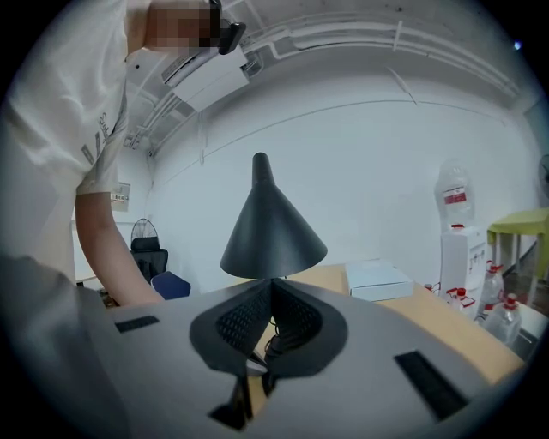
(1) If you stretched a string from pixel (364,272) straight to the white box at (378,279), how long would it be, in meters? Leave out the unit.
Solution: 0.106
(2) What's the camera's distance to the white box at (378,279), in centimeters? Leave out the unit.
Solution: 39.0
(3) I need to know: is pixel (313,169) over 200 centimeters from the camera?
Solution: No.
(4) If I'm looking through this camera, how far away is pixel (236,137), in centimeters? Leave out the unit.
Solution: 135.0
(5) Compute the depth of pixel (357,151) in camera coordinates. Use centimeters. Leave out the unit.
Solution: 89.2
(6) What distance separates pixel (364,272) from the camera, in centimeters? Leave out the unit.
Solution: 49.4
